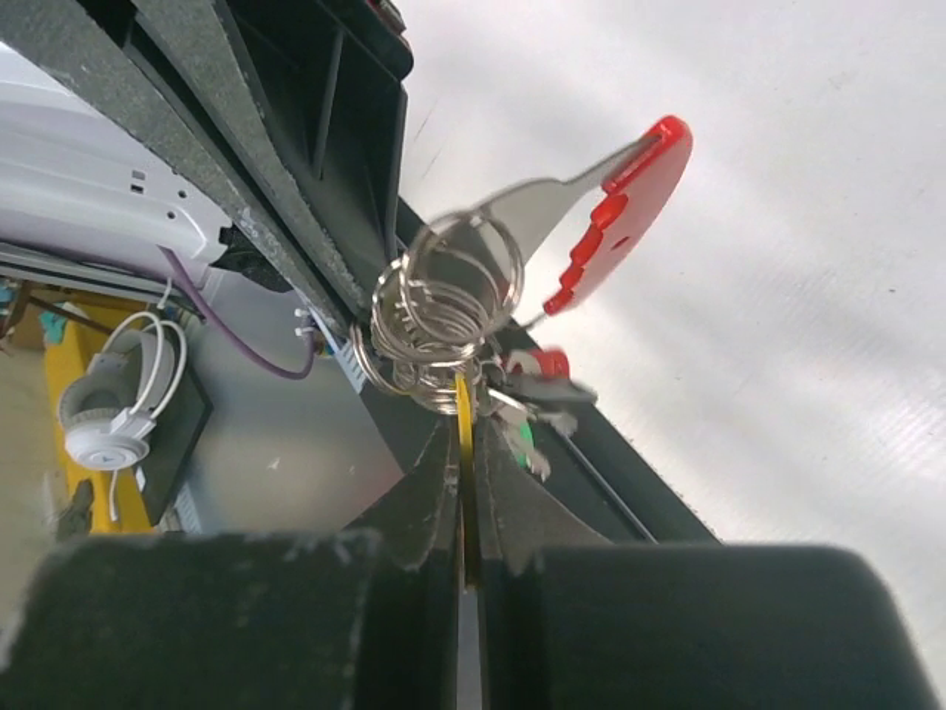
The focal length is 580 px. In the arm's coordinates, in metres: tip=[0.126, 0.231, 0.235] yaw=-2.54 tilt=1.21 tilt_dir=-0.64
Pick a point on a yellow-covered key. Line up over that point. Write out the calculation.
Yellow-covered key: pixel (464, 403)
Where the gripper would land: (743, 456)
Error right in the image ≈ 0.005 m (measured parallel to the ground, though from here the point appears left of the landing spot)
Error up in the image ≈ 0.006 m
Image right, in the arm's axes = (cos(yaw), sin(yaw)) = (cos(-2.54), sin(-2.54)) = (-0.824, -0.566)
Image up, in the arm's axes = (-sin(yaw), cos(yaw)) = (0.566, -0.824)
Move = error right · image right + error up · image up = 0.005 · (-0.824, -0.566) + 0.006 · (0.566, -0.824) = (-0.001, -0.008) m
New position = tip + move = (0.126, 0.231) + (-0.001, -0.008) = (0.125, 0.223) m
Length of the move = √((-0.001)² + (-0.008)²) = 0.008 m
Lined up before moving (within 0.02 m)? 0.008 < 0.02, so yes
